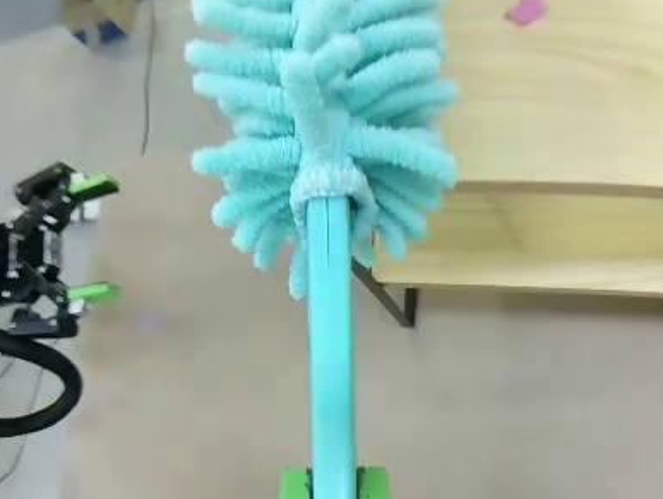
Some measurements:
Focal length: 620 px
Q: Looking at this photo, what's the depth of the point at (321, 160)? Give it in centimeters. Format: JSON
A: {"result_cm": 14}
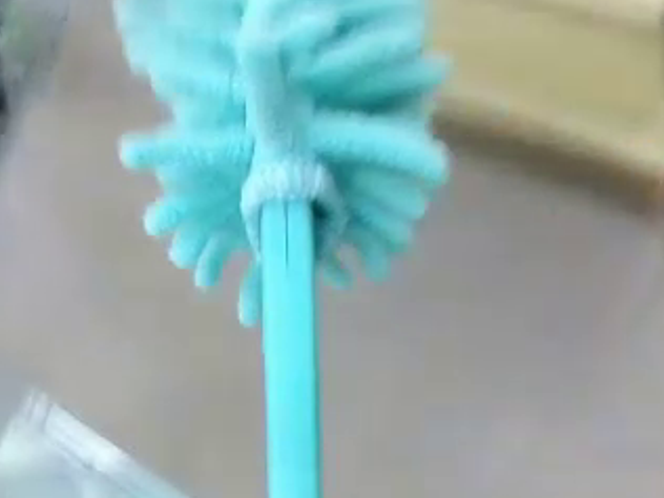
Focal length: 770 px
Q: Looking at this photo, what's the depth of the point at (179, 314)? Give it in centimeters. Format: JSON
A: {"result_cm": 81}
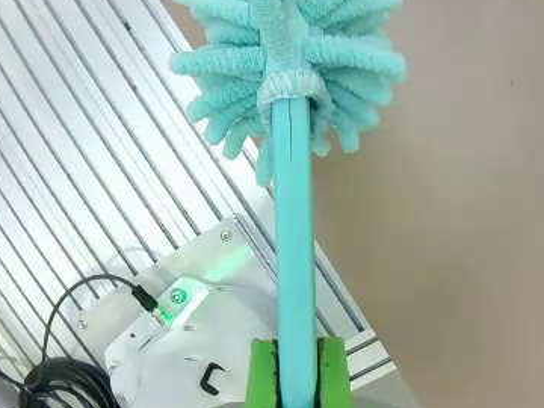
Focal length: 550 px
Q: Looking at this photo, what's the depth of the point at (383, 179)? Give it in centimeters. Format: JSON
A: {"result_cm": 39}
